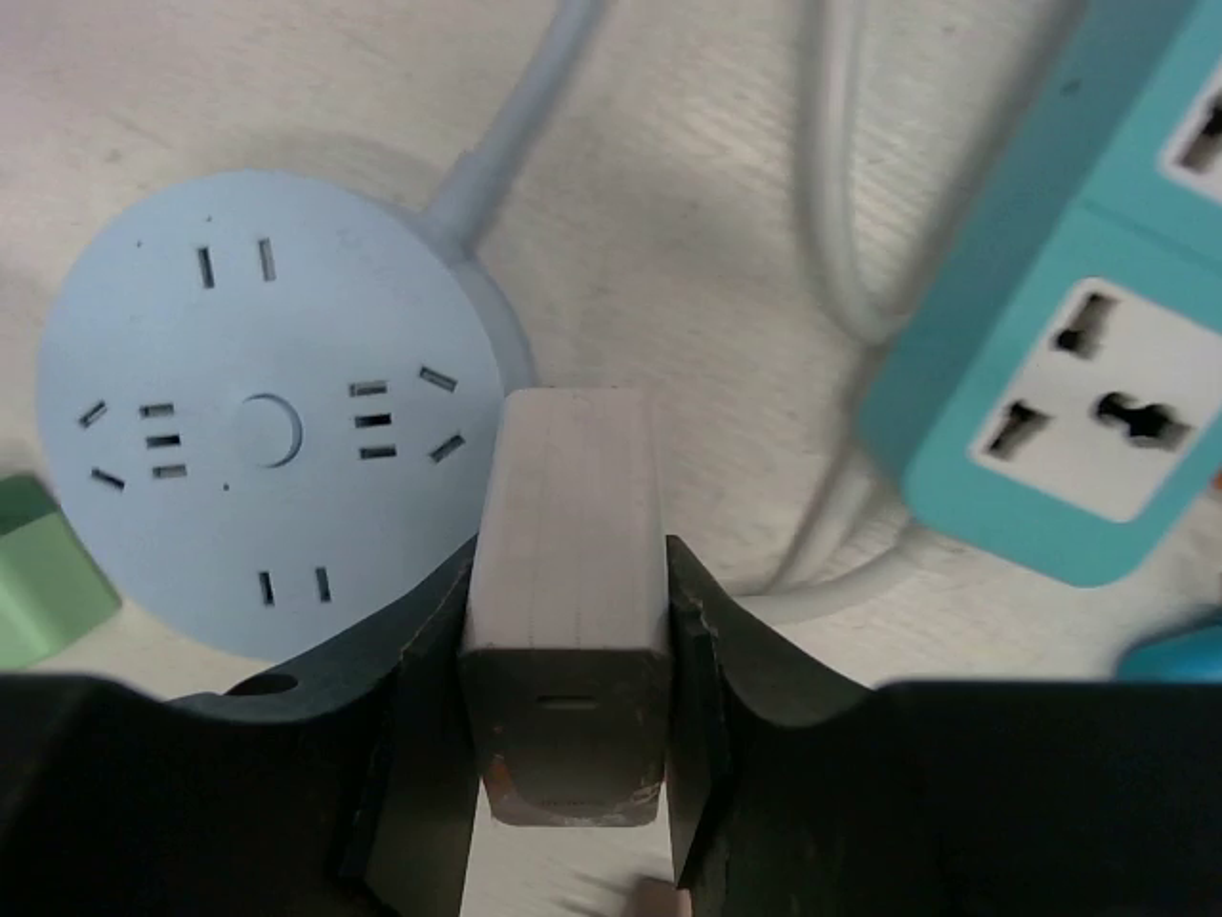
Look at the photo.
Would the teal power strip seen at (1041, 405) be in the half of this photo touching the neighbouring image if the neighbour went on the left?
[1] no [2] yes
1
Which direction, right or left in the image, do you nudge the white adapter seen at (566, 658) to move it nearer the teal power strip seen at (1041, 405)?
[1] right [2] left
1
